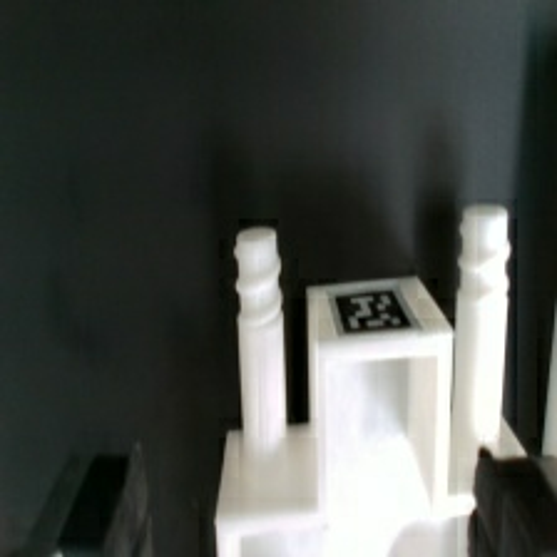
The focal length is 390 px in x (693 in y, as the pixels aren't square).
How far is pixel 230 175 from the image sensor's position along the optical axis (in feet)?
0.435

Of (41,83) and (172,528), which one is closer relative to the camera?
(41,83)

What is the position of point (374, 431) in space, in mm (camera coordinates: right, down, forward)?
(33, 32, 143)

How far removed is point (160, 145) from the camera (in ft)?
0.428

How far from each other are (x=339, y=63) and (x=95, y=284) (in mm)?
93

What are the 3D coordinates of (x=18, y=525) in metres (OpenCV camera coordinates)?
(-0.101, 0.054, 0.151)

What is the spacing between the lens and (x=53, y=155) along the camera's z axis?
130mm

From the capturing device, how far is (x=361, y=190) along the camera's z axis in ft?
0.443

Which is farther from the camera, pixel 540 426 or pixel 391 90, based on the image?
pixel 540 426

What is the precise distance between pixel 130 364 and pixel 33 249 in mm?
39

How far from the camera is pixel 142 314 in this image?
139 millimetres

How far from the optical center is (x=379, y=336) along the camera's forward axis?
113mm

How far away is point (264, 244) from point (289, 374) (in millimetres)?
40

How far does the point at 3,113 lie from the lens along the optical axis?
0.127 m

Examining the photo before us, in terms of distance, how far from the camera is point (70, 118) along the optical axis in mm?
128

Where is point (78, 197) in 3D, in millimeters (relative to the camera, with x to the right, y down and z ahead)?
(-68, -14, 132)

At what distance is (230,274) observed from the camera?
0.138 meters

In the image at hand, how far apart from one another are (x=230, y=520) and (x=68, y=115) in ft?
0.293

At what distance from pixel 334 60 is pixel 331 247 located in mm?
35

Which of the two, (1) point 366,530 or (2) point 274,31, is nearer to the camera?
(2) point 274,31

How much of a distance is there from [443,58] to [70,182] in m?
0.125
